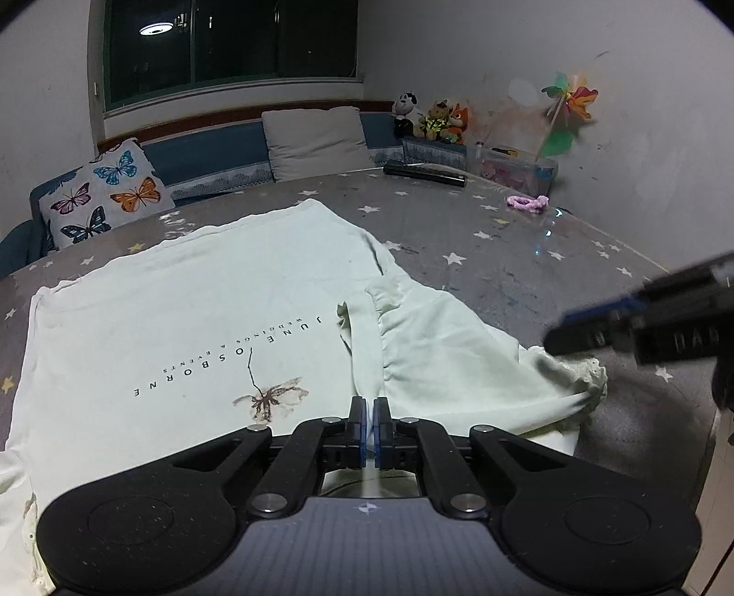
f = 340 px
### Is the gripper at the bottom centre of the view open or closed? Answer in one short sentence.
It is almost closed, with only a narrow gap between its fingertips.

### 100 inches: is the butterfly pillow at [103, 193] farther than that from the camera? (Y/N)
N

### Which is nearer to us in this shot, point [316, 289] or the grey pillow at [317, 142]?
point [316, 289]

### please estimate depth for the pale green T-shirt at [193, 303]
Use inches.
10.4 inches

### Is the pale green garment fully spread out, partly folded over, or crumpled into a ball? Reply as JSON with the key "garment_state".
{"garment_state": "partly folded over"}

### How far does point [608, 137] sit from point [241, 299]? Use inches.
64.2 inches

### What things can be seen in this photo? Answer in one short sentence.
There is a pale green garment, a star-patterned table, a black remote-like object, a pink ring-shaped item, pillows on a blue sofa, plush toys, a clear bin, a pinwheel, a window and black robot grippers.

